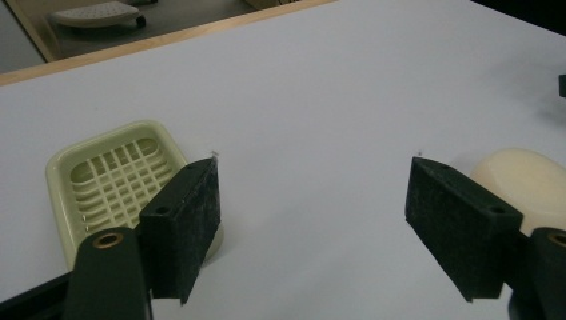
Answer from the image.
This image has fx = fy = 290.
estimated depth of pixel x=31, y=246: 7.8 in
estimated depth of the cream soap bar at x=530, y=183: 7.9 in
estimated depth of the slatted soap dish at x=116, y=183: 8.5 in
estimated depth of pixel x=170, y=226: 2.6 in
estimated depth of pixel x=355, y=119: 11.4 in
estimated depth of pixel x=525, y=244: 2.5 in
